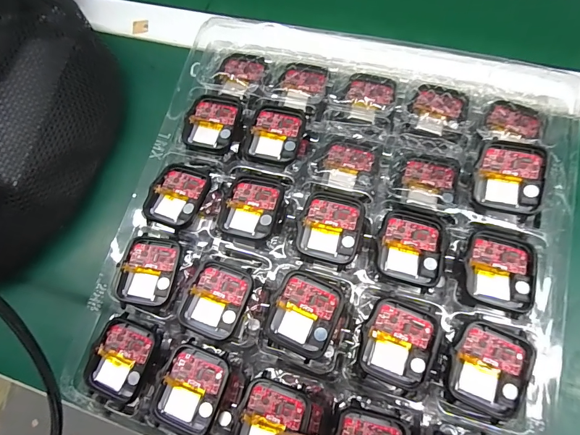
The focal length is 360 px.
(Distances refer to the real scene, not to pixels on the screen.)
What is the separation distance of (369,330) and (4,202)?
0.249 m

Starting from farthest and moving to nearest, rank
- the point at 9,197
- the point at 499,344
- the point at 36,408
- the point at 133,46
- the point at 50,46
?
the point at 36,408, the point at 133,46, the point at 50,46, the point at 9,197, the point at 499,344

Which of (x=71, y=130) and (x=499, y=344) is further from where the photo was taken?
(x=71, y=130)

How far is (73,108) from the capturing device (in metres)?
0.256

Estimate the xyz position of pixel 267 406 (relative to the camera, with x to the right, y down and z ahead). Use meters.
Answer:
(-0.013, 0.105, 0.198)

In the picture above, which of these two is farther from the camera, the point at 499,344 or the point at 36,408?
the point at 36,408

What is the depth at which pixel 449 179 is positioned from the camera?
0.242 m

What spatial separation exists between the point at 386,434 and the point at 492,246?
0.121m

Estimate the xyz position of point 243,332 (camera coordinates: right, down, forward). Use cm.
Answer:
(-3.0, 7.1, 22.0)

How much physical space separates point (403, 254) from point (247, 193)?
0.105 m

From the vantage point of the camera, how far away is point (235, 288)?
0.216 metres

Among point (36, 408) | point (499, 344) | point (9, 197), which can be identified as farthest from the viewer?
point (36, 408)

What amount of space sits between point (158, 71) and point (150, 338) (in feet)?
0.790

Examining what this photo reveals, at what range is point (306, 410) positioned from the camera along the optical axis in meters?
0.198

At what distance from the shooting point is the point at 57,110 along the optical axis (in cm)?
24.8

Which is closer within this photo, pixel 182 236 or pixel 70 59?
pixel 182 236

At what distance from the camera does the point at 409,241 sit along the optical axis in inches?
8.75

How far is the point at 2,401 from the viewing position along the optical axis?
86.2cm

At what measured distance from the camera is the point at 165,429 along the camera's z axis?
0.196m

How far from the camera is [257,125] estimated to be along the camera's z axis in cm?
25.1

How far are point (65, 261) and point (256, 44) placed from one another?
0.233m

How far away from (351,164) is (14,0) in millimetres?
272
